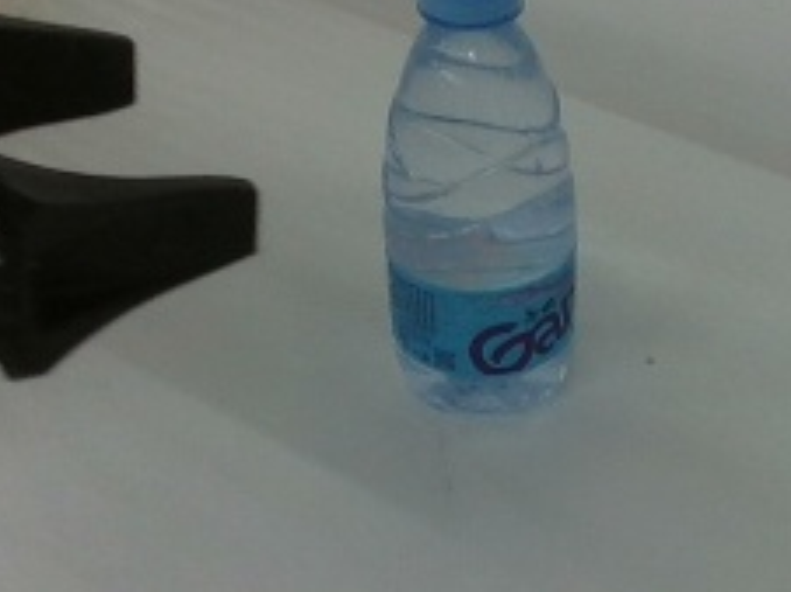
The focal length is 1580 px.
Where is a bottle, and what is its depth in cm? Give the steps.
Pixel: (481, 197)
Edge pixels: (382, 182), (567, 172)
Size in pixels = √((567 - 382)² + (182 - 172)²) = 185 px
Actual size ≈ 6.1 cm
Distance = focal length × actual size / size in pixels = 1580 × 6.1 / 185 = 52.1 cm
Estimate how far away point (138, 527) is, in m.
0.520
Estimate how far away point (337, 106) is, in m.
0.731
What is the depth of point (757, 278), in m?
0.637
